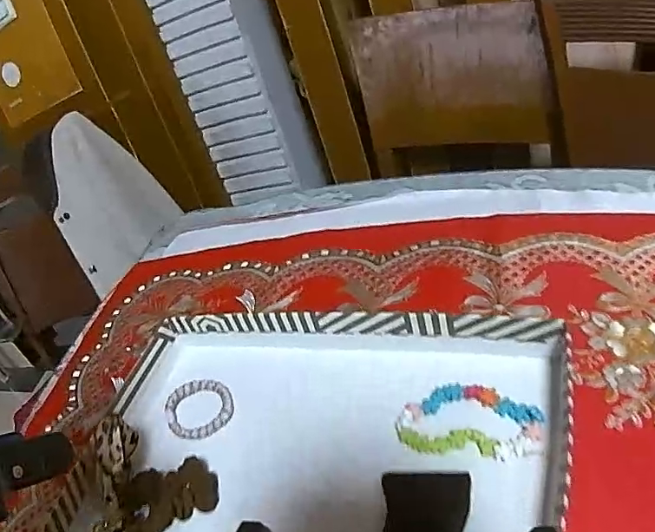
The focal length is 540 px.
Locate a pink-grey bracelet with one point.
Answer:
[198,407]

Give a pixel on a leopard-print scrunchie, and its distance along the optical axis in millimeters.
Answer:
(139, 490), 335 millimeters

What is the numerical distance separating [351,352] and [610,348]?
190 mm

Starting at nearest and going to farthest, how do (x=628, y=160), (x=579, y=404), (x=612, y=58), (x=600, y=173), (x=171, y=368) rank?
(x=579, y=404), (x=171, y=368), (x=600, y=173), (x=628, y=160), (x=612, y=58)

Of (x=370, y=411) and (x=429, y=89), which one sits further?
(x=429, y=89)

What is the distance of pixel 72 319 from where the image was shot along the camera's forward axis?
1127 mm

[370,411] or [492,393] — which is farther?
[370,411]

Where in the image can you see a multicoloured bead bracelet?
[471,419]

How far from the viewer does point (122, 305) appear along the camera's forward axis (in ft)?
1.911

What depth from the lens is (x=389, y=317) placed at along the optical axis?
0.369 m

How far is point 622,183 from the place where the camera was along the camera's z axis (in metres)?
0.495

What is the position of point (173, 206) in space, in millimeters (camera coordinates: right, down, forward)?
(-321, -133, 1082)

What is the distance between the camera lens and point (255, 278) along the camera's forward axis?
532mm

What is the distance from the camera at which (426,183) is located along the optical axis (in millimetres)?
586

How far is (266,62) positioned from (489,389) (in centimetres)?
99.4

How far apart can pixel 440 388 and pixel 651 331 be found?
16.4cm

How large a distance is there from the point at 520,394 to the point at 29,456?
0.282m

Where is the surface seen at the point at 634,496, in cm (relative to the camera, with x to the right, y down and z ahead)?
(17.2, 12.2, 24.0)

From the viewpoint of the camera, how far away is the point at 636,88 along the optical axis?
2.396 feet

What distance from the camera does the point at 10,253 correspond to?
3.494 feet
